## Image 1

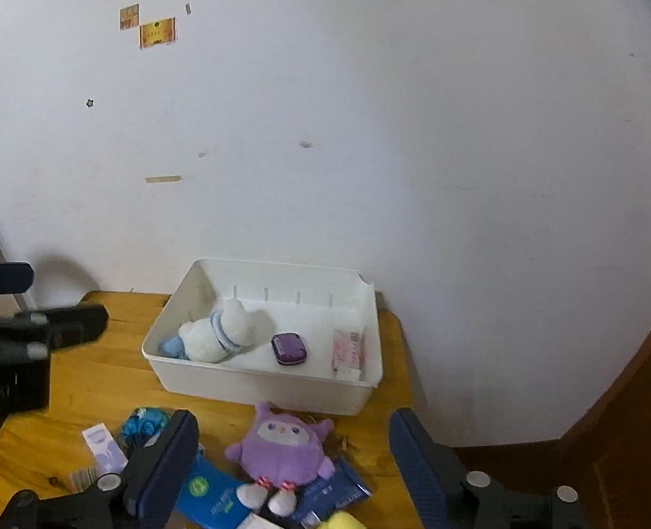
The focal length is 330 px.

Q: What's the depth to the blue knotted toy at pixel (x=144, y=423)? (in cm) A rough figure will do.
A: 31 centimeters
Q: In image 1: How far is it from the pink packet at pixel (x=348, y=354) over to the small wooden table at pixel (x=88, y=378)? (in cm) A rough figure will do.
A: 40 centimeters
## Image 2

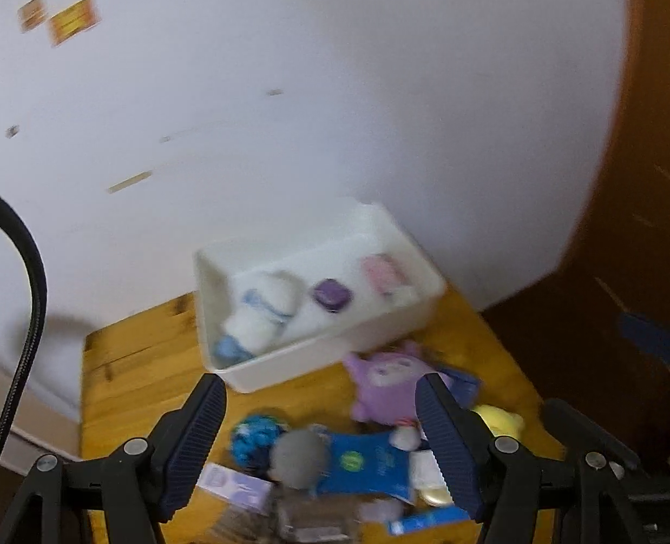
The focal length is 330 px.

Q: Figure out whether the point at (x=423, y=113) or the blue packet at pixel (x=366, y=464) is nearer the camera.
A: the blue packet at pixel (x=366, y=464)
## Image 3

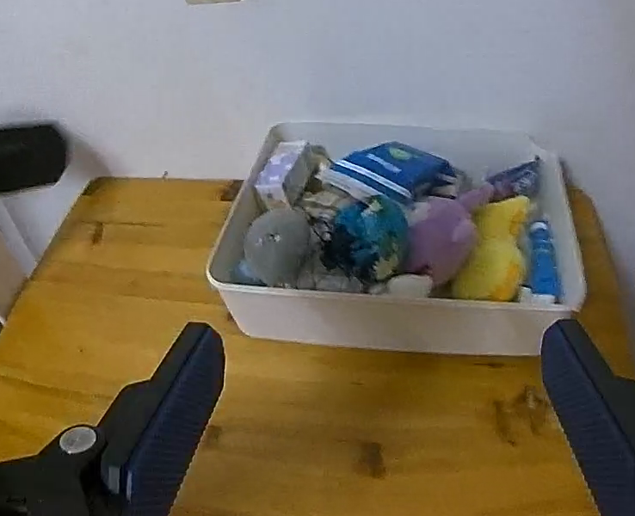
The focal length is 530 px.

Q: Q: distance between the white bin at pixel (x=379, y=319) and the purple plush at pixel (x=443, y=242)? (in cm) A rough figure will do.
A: 7 centimeters
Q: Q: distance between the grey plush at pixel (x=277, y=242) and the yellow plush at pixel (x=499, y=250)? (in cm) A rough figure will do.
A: 17 centimeters
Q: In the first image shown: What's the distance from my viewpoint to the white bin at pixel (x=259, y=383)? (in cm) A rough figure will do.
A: 35 centimeters
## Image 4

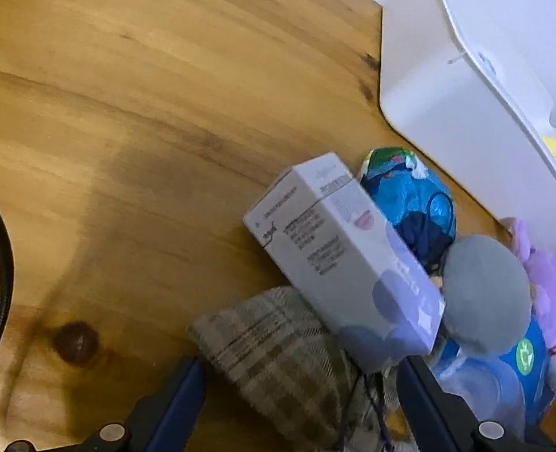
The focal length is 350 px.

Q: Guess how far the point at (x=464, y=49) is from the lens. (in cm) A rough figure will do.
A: 15 centimeters
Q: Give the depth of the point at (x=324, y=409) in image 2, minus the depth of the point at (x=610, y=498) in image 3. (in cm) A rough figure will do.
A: 30 centimeters
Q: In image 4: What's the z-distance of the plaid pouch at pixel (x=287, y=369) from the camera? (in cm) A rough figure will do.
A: 10 centimeters
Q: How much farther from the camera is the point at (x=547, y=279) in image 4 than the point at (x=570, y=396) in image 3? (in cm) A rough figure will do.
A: 10 centimeters
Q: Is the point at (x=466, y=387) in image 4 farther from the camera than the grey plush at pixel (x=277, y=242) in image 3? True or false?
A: false
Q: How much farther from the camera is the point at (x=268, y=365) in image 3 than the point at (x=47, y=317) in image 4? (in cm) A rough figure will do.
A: 33 centimeters
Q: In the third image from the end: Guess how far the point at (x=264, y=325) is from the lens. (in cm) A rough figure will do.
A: 41 centimeters
